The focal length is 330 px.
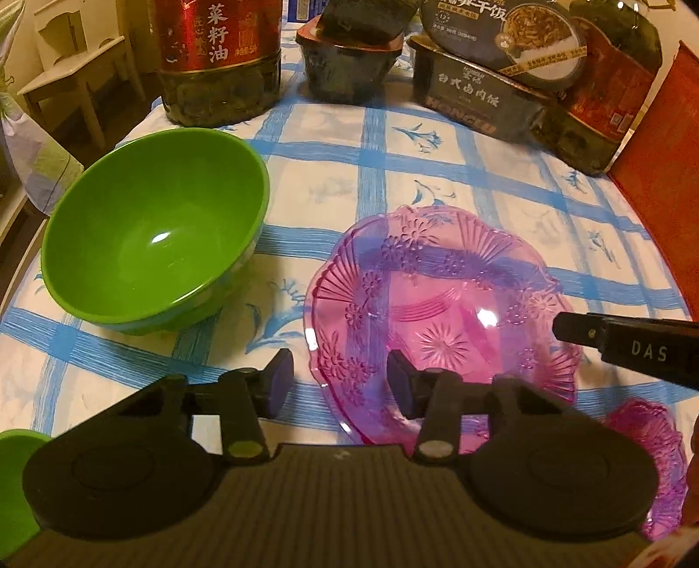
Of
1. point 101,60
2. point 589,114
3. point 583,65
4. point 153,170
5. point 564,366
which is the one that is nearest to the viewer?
point 564,366

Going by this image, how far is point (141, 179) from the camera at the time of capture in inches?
7.83

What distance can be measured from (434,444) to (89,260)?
0.740ft

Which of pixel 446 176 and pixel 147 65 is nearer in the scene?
pixel 446 176

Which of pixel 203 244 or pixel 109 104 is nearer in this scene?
pixel 203 244

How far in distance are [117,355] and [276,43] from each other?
35.1cm

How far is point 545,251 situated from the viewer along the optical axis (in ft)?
0.87

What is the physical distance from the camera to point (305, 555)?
1.36 inches

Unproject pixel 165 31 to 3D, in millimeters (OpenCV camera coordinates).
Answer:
(-183, -256, 229)

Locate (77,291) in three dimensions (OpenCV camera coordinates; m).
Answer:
(-0.156, 0.009, 0.146)

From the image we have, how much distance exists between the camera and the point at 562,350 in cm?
17.7

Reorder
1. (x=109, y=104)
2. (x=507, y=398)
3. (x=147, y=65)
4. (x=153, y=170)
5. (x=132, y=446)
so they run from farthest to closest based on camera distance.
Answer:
(x=147, y=65)
(x=109, y=104)
(x=153, y=170)
(x=507, y=398)
(x=132, y=446)

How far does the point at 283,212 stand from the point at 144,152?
122mm

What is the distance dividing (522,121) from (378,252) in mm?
289

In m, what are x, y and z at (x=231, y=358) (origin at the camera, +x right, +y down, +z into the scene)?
(-0.068, 0.051, 0.191)

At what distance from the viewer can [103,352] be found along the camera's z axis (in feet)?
0.59

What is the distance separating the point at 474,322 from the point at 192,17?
374 millimetres

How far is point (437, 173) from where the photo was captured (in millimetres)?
304

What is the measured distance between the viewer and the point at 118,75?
4.315 ft

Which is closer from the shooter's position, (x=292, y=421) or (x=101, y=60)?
(x=292, y=421)

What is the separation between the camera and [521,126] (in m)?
0.34

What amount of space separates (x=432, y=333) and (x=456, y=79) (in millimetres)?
310

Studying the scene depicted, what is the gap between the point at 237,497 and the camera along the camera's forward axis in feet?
0.15
